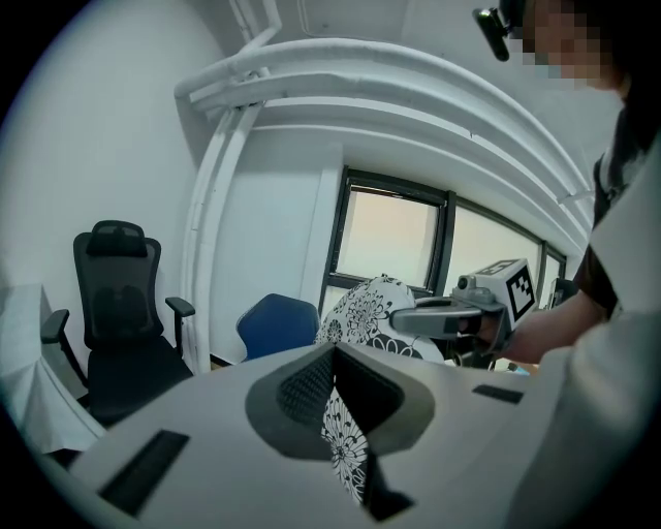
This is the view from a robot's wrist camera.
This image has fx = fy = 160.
1. The blue chair at 274,322 is how far from the camera? (Unit: centimeters) Number only.
71.3
2. How far does the camera sit from the spot at 271,203? (Unit: centimeters) Number only.
91.3
3. From the camera, how far is the spot at 357,221? (Unit: centimeters) Number only.
120.0
4. The spot at 451,222 — depth? (Unit: centimeters) Number only.
103.4
